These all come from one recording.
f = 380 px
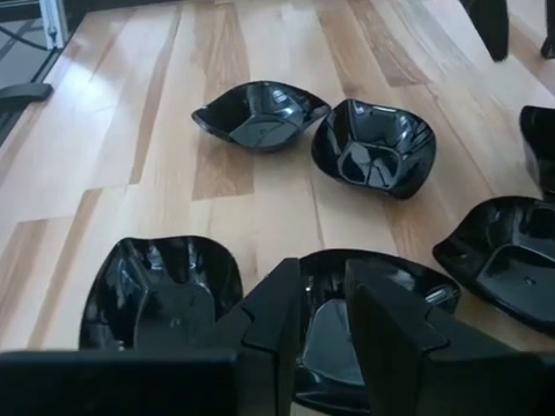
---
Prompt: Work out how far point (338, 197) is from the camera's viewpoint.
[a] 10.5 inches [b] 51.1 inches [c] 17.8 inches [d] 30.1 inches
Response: a

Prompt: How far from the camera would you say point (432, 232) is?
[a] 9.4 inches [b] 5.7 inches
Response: a

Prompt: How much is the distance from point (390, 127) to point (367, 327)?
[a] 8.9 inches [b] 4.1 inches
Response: a

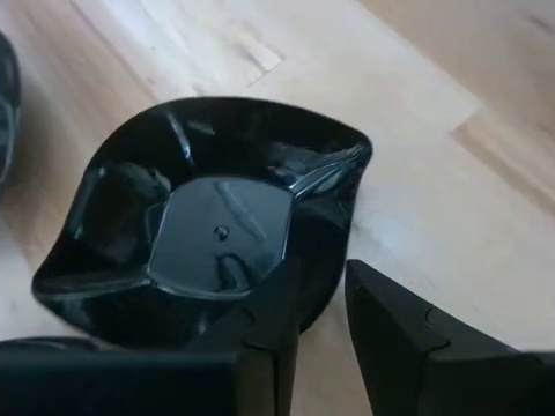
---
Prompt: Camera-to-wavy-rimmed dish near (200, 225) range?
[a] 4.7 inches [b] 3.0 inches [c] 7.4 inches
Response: a

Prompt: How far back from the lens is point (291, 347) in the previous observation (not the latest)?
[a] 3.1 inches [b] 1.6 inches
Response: a

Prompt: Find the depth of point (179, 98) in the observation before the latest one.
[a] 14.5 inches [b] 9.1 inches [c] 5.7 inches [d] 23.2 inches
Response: a

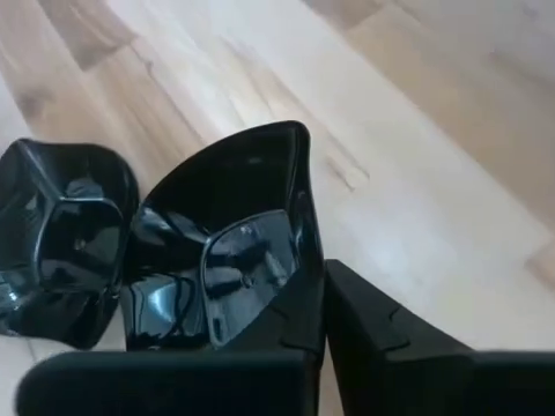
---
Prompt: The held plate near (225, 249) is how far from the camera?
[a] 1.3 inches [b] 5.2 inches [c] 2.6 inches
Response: b

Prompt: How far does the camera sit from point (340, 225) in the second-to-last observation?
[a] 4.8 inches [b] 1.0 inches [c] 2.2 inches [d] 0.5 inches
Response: a

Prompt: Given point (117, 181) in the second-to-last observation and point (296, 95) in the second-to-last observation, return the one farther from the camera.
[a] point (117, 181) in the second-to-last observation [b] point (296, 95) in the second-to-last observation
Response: b

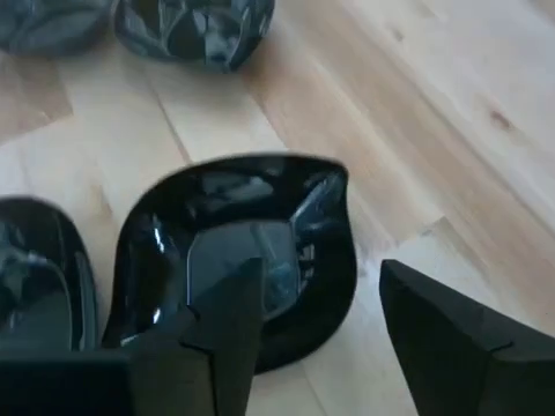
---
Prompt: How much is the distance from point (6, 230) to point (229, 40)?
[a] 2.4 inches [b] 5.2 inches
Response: b

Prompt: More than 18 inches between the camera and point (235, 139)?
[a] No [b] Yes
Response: a

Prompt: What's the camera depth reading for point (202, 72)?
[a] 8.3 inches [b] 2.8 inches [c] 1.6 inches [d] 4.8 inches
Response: a

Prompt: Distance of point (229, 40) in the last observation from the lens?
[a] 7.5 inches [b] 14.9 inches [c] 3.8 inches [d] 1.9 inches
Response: a

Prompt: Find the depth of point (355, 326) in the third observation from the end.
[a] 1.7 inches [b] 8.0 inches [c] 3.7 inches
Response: c

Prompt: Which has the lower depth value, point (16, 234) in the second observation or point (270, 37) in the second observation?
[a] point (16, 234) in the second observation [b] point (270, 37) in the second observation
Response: a

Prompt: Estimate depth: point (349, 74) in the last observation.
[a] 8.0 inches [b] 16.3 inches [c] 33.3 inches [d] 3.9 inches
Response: a

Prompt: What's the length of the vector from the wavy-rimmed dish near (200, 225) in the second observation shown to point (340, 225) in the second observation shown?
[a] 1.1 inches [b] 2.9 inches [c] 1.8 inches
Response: c

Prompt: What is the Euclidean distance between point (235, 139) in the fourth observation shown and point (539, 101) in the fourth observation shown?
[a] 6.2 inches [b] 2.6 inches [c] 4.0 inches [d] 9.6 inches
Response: a

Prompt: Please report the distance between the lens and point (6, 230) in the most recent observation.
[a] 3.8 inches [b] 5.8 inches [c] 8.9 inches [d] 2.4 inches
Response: b

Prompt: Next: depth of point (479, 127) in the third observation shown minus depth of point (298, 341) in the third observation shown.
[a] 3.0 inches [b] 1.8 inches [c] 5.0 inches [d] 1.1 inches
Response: c

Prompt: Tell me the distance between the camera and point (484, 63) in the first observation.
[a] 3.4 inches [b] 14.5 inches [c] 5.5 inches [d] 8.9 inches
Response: b

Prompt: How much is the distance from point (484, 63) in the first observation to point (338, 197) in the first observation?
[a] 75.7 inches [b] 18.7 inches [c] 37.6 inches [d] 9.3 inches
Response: d

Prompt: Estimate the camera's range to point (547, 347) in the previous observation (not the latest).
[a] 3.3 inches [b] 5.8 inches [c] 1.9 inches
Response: b

